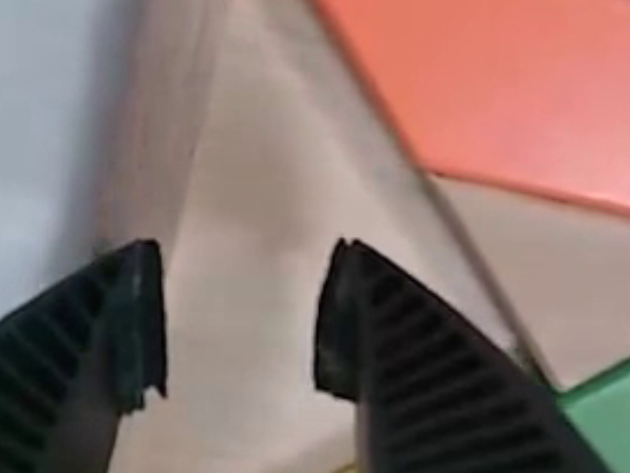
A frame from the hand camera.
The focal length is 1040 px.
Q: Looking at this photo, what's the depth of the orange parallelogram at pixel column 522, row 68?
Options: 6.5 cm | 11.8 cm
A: 11.8 cm
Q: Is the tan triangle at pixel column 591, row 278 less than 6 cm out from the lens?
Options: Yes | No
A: No
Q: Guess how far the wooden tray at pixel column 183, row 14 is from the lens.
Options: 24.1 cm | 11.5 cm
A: 11.5 cm
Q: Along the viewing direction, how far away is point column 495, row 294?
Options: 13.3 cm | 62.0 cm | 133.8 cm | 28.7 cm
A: 13.3 cm
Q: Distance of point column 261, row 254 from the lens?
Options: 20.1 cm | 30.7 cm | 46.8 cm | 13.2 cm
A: 13.2 cm
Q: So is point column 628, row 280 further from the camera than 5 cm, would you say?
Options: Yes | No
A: Yes
